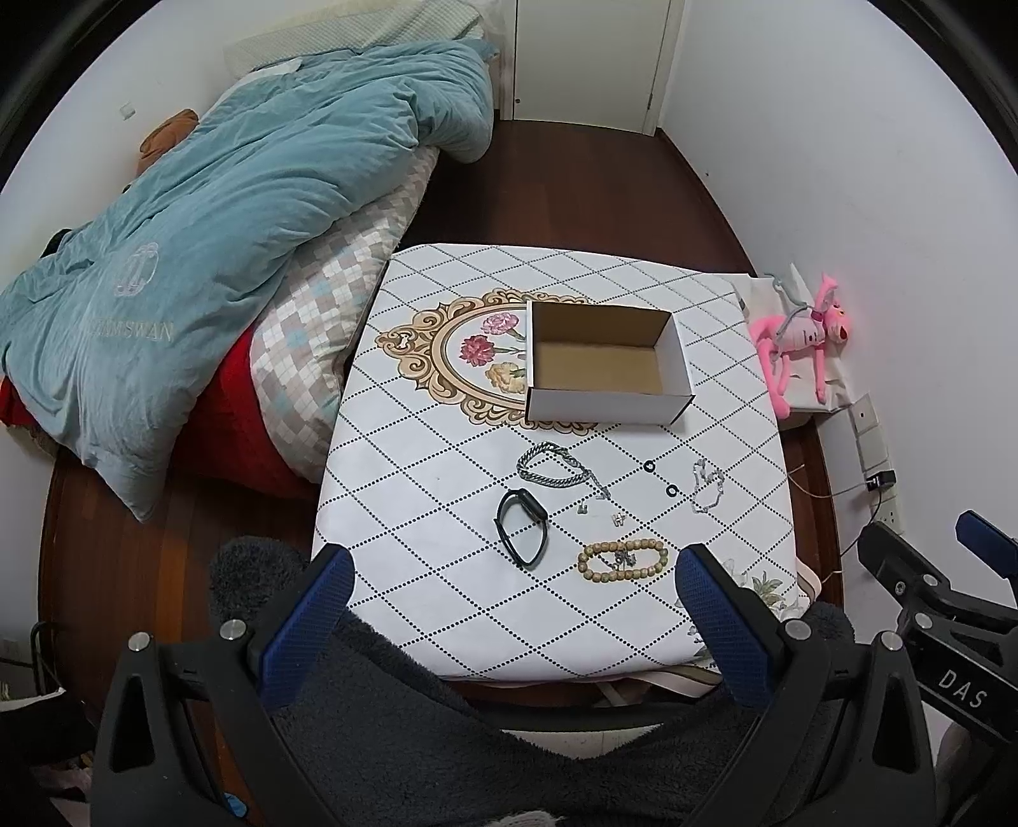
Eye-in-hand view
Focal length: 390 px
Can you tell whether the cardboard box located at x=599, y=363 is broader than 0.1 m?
Yes
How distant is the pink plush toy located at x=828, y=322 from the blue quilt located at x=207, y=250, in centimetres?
I get 122.0 cm.
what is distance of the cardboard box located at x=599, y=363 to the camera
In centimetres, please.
Around 47.4 cm.
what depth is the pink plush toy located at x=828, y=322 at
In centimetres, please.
Roughly 69.7 cm.
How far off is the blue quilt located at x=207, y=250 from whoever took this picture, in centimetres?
34.1 cm.
